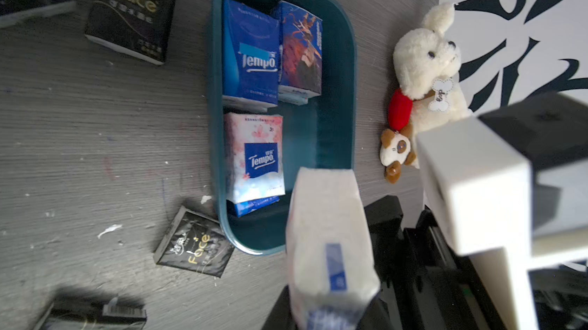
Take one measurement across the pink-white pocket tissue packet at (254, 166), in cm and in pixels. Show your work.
Real size ≈ 7.2 cm
Edges: (253, 114), (256, 199)
Size in pixels = √((256 - 253)² + (199 - 114)²) = 85 px
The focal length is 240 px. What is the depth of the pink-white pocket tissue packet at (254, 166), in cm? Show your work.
Depth = focal length · real size / size in pixels = 240 · 7.2 / 85 = 20.3 cm
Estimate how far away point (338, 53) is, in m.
0.285
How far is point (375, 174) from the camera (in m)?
0.452
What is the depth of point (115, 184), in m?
0.195
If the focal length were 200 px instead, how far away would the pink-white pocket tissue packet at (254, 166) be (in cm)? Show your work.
Depth = focal length · real size / size in pixels = 200 · 7.2 / 85 = 16.9 cm
